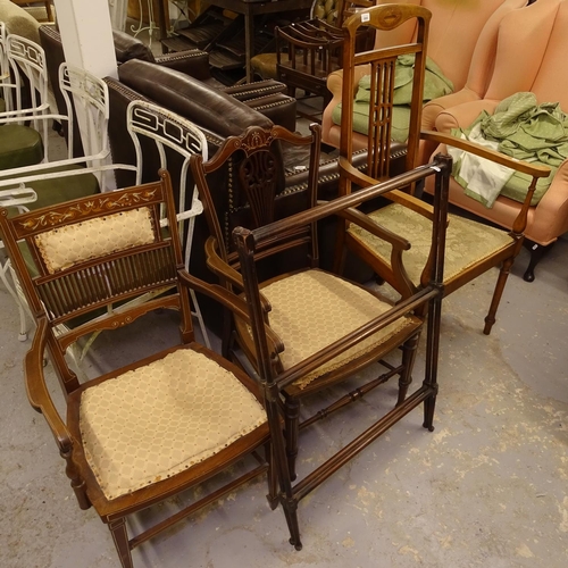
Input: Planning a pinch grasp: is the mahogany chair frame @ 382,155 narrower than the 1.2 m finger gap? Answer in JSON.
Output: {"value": true}
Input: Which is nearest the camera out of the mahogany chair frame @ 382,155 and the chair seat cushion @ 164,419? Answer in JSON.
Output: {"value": "chair seat cushion"}
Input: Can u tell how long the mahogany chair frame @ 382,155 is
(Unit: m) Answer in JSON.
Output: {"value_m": 1.00}
